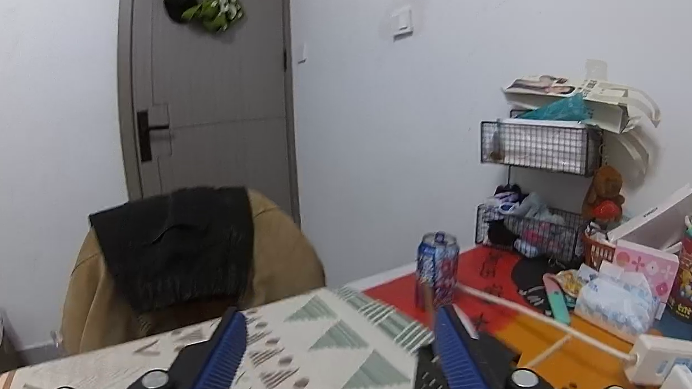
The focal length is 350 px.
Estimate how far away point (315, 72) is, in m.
1.500
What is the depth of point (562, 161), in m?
0.555
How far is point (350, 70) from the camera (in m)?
1.290
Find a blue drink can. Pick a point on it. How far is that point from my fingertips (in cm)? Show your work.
Where the fingertips would meet: pixel (338, 313), depth ≈ 13.1 cm
Blue drink can: pixel (437, 252), depth ≈ 48.3 cm
Ahead = object depth − fingertip depth = 48.3 − 13.1 = 35.2 cm
Right of the fingertips ≈ 14.2 cm
Down from the fingertips ≈ 0.7 cm
Total distance = √(ahead² + right² + down²) = √(35.2² + 14.2² + 0.7²) = 38.0 cm
